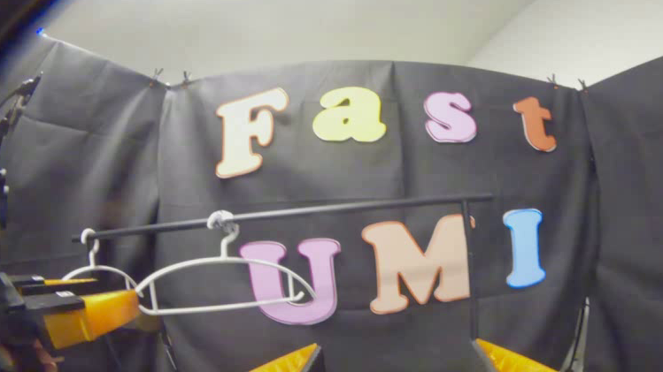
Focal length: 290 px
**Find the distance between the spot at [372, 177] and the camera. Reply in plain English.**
85.6cm or so.

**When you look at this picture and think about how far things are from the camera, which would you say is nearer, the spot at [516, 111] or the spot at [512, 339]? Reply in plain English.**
The spot at [512, 339], by the look of it.

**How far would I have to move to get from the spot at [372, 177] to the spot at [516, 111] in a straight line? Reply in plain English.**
roughly 63.8cm

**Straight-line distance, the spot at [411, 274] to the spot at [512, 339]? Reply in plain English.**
They're about 47.6cm apart.

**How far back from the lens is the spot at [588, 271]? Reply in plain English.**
Looks like 69.6cm.

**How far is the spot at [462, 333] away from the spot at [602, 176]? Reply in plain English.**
Around 88.2cm.

